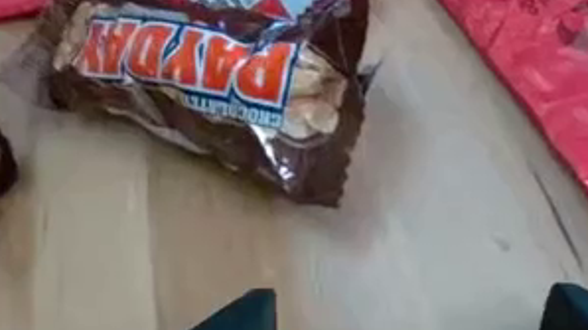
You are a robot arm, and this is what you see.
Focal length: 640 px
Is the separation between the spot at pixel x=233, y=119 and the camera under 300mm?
Yes
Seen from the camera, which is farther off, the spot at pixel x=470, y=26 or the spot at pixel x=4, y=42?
The spot at pixel x=4, y=42
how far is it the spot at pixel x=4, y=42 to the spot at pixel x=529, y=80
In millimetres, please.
143mm
